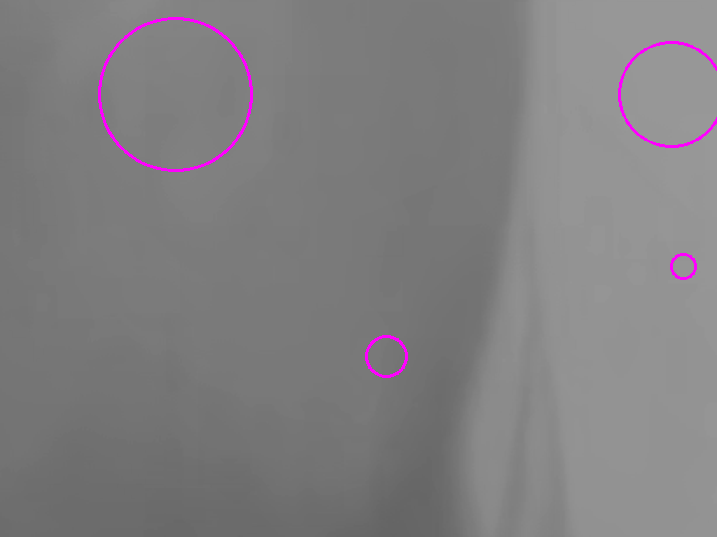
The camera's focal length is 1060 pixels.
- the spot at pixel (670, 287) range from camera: 14.9 centimeters.
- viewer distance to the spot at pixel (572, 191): 16.3 centimeters.
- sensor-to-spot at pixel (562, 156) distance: 16.8 centimeters.
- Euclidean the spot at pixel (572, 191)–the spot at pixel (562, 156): 0.8 centimeters.
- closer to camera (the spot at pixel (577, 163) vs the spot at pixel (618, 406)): The spot at pixel (618, 406).
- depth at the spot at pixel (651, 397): 13.8 centimeters.
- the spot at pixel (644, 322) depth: 14.6 centimeters.
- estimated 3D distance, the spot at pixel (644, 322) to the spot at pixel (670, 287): 0.7 centimeters.
